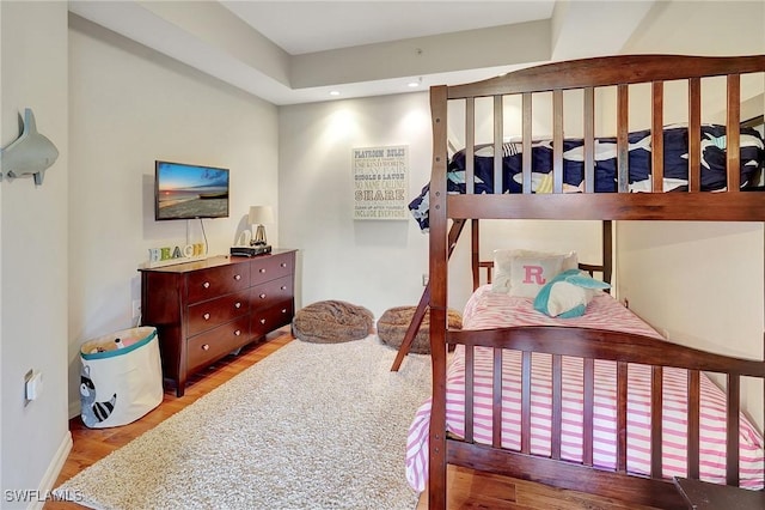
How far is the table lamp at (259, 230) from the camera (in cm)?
376.6
